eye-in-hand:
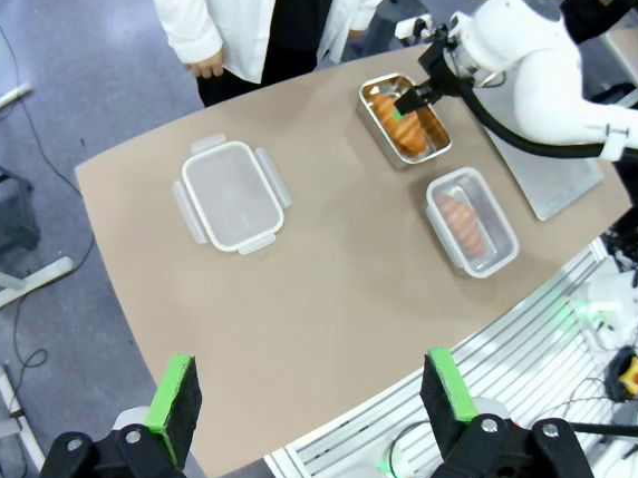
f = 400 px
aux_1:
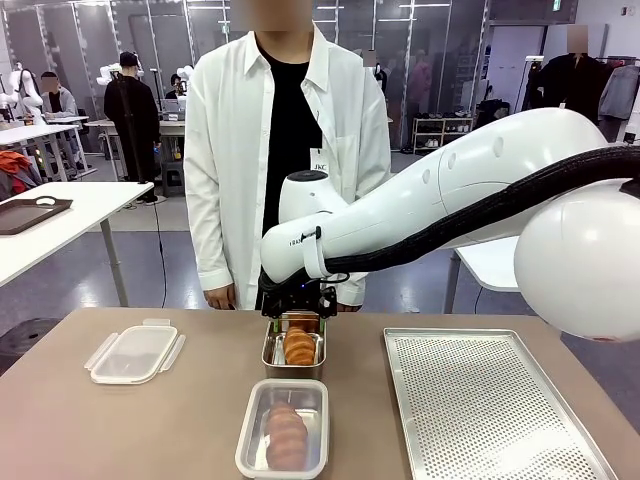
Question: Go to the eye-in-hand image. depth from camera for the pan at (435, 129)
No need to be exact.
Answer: 759 millimeters

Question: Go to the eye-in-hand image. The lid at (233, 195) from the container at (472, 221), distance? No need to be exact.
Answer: 440 millimeters

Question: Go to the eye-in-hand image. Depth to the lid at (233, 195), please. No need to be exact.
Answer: 680 millimeters

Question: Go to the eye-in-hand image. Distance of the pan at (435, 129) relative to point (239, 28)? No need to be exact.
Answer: 425 millimeters

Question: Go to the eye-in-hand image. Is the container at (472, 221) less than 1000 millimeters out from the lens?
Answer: Yes

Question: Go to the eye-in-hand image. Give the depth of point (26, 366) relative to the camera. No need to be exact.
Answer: 1278 millimeters

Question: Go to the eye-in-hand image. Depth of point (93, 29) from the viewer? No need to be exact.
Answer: 1727 millimeters

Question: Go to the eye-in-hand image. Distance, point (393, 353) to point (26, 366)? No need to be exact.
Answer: 1487 millimeters

